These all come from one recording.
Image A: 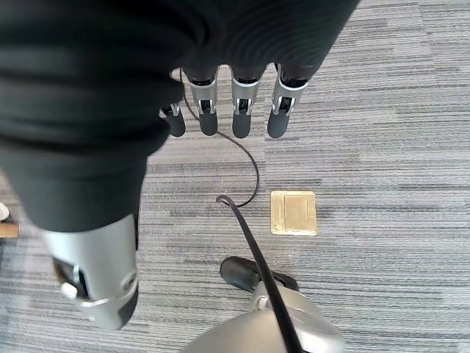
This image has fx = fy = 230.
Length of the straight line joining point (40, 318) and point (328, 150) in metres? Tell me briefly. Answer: Approximately 0.878 m.
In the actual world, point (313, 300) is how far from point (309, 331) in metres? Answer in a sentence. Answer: It's about 0.362 m.
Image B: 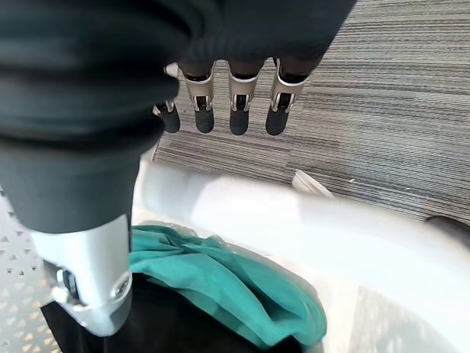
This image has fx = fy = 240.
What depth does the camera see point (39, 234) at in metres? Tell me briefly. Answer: 0.057 m from the camera.
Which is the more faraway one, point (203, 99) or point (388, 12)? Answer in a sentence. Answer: Point (388, 12) sits farther back.
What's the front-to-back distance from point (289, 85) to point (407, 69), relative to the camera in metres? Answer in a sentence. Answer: It's 0.407 m deeper.
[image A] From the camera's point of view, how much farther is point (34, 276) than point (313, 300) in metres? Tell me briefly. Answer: 0.098 m, approximately.
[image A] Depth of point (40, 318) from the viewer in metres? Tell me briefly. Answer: Looks like 0.614 m.
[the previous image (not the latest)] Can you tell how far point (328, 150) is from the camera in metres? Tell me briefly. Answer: 0.597 m.
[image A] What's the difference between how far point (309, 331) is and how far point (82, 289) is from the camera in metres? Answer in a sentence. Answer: It's 0.160 m deeper.
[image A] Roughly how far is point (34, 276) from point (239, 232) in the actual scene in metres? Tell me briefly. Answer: About 0.586 m, straight-line.
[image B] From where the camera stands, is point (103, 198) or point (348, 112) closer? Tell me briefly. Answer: Point (103, 198), I think.
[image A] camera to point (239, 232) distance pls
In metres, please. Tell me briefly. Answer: Maybe 0.581 m.
